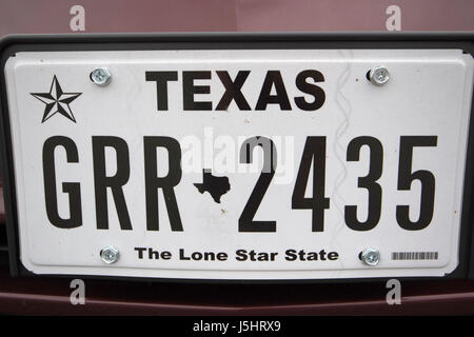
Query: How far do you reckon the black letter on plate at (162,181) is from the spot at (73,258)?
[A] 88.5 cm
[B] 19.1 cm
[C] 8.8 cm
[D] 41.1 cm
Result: [C]
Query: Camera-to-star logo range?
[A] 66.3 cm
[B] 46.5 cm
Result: [B]
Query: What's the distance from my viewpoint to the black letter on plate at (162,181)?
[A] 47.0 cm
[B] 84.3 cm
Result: [A]
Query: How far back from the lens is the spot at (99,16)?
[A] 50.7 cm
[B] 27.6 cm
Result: [A]
